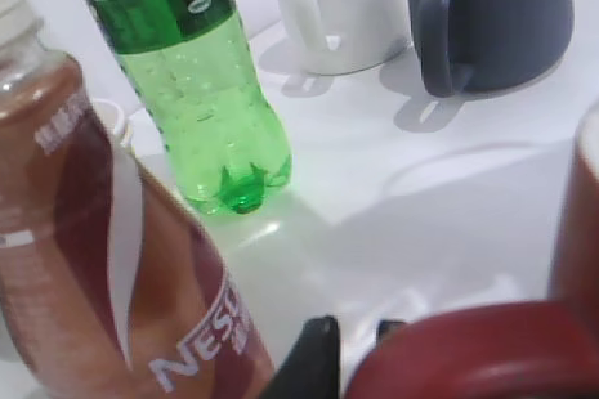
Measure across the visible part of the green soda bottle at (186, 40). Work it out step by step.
Physical size ≈ 5.5 cm
Edges: (124, 71), (239, 15)
Apparent size = sqrt((239 - 124)^2 + (71 - 15)^2) = 128 px
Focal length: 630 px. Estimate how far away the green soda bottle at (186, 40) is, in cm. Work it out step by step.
Distance = focal length * physical size / apparent size = 630 * 5.5 / 128 = 27.1 cm
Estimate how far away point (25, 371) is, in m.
0.26
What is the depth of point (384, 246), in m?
0.27
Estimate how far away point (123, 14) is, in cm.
25.3
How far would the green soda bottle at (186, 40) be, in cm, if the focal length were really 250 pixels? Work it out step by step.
Distance = focal length * physical size / apparent size = 250 * 5.5 / 128 = 10.7 cm
